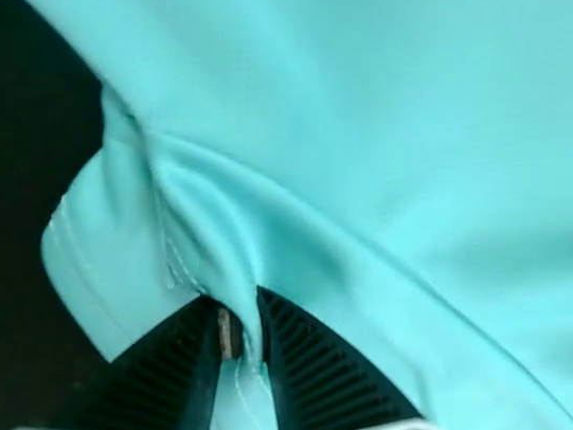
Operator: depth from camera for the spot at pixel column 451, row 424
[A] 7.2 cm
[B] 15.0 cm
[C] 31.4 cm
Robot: B
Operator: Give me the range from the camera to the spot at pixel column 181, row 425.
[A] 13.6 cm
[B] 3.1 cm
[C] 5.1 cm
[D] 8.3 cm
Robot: D
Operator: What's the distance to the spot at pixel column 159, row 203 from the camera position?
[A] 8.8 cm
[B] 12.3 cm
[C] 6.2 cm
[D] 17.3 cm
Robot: B
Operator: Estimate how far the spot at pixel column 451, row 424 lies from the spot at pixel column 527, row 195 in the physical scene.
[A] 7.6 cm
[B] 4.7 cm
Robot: A
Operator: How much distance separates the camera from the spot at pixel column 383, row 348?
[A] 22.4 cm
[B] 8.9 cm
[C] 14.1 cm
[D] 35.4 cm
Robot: C
